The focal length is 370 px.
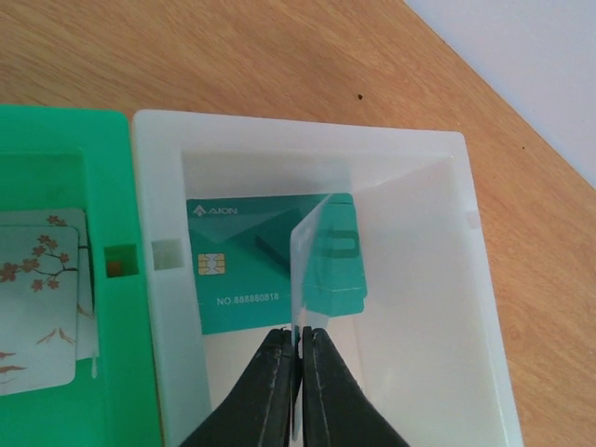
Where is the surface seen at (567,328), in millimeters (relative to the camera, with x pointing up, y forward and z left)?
(-88, 295, -222)

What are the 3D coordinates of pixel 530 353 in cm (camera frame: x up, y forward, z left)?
(-9.8, 26.7, -17.4)

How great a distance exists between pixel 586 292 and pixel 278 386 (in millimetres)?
359

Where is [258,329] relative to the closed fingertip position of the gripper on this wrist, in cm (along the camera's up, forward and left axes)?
(-1.6, 7.2, 1.8)

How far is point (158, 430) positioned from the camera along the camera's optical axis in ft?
0.257

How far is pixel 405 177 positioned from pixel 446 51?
17.5cm

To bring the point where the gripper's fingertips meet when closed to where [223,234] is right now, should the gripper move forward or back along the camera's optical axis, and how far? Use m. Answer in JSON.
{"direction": "forward", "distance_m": 0.057}

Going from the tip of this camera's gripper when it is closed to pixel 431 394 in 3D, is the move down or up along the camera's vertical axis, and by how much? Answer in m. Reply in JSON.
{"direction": "down", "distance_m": 0.042}

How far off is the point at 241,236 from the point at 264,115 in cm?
7.4

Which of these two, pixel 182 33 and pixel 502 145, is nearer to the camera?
pixel 182 33

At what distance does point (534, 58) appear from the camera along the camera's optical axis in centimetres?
26.5

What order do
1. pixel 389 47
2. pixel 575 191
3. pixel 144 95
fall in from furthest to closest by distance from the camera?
pixel 575 191 → pixel 389 47 → pixel 144 95

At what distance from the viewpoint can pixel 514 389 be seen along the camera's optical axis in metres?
0.253

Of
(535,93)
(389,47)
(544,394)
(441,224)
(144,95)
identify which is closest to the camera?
(441,224)

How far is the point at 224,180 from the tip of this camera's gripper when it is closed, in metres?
0.065

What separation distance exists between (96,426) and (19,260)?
67mm

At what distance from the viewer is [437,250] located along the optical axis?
149 millimetres

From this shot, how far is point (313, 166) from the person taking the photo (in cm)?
12.9

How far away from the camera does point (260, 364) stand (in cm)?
7.3

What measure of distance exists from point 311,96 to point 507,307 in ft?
0.671

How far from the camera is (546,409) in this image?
0.870 feet

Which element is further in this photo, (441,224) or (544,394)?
(544,394)

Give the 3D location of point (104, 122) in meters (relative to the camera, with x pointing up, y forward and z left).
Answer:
(0.023, 0.083, 0.044)

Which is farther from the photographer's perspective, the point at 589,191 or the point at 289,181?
the point at 589,191

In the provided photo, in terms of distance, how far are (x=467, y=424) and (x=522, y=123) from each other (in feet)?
0.877

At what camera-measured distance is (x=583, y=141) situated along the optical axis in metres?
0.313

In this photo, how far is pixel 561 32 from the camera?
9.55 inches
